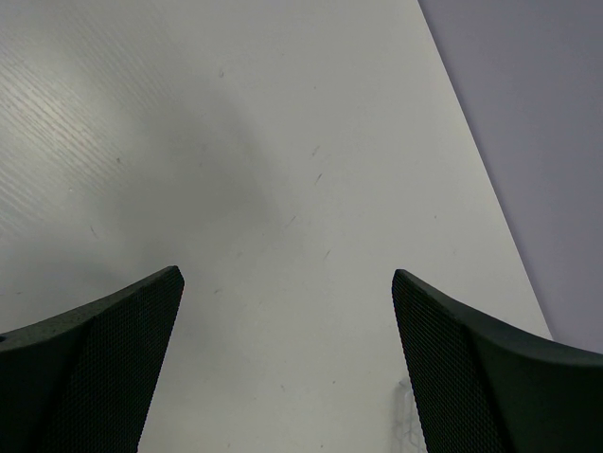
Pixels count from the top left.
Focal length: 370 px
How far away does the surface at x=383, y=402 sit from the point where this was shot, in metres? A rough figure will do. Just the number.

0.51

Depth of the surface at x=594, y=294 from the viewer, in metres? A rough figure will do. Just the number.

0.71

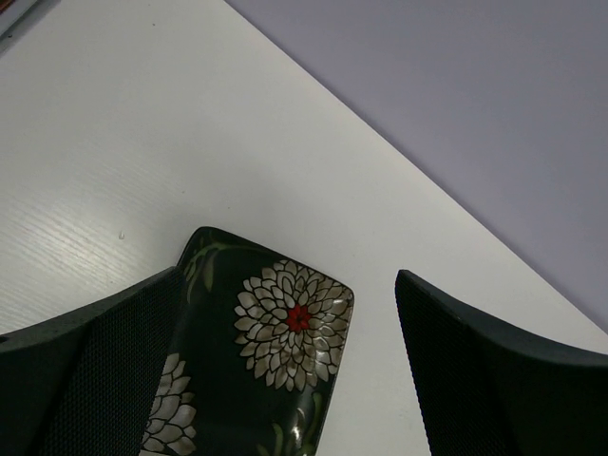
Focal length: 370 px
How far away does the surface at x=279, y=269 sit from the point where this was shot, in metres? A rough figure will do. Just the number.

0.38

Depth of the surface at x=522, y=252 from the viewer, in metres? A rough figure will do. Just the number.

0.62

